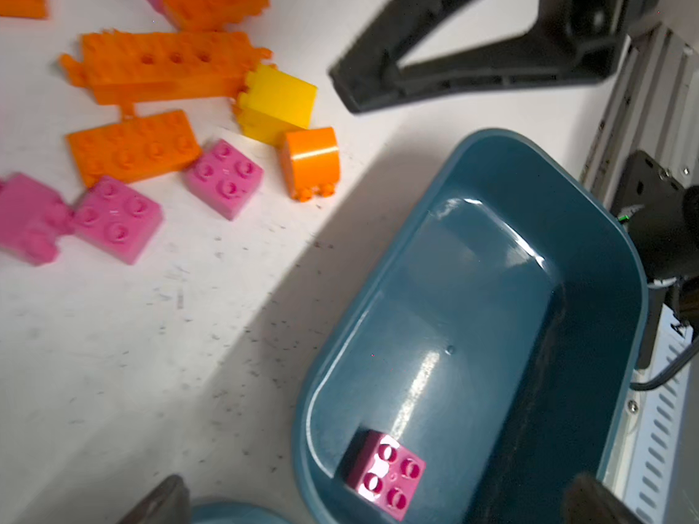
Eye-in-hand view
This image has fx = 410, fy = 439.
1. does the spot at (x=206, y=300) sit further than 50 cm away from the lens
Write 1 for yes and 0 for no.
0
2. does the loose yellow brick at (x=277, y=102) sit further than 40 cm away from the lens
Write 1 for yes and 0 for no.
0
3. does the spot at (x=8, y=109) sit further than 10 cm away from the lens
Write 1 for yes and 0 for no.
1
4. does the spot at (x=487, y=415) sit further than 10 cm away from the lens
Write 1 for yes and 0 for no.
1
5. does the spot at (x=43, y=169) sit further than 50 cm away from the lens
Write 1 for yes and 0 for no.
0
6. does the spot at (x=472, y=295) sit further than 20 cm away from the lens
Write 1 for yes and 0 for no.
1
